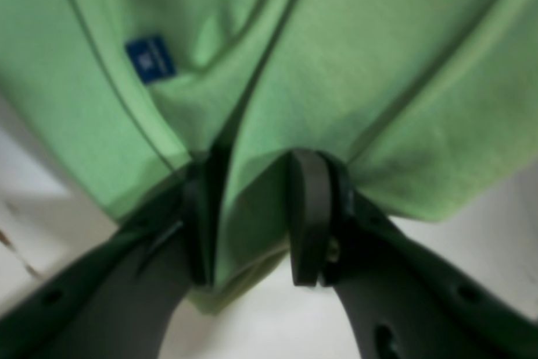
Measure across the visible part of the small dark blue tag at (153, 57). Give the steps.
True span: about 1.3 cm
Opposite edges: (134, 67), (167, 51)
Span in the image = sqrt((167 - 134)^2 + (67 - 51)^2) = 37 px
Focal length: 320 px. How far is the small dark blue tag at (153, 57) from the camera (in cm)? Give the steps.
Depth = focal length * true span / span in the image = 320 * 1.3 / 37 = 11.2 cm
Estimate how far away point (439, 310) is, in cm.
5.7
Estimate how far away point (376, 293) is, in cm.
7.5
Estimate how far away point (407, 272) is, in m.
0.065
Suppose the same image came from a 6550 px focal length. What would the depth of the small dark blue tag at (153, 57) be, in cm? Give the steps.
Depth = focal length * true span / span in the image = 6550 * 1.3 / 37 = 230.1 cm
